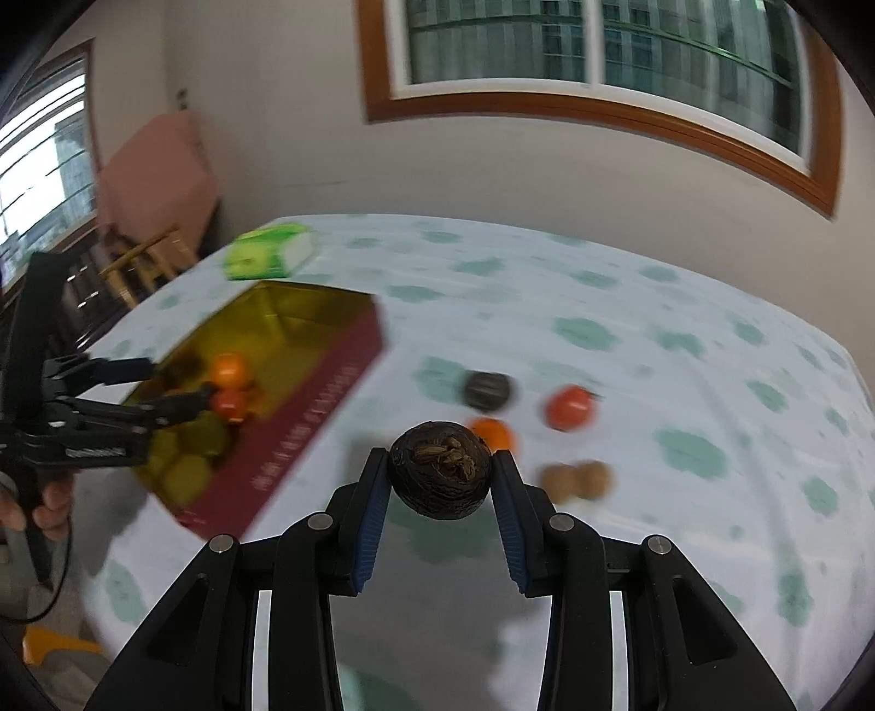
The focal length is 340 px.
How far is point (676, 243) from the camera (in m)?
0.707
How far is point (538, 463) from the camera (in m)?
0.211
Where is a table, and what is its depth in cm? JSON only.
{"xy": [684, 339], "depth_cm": 29.3}
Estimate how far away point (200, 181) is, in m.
1.553
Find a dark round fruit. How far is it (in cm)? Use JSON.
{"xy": [439, 472], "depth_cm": 10.7}
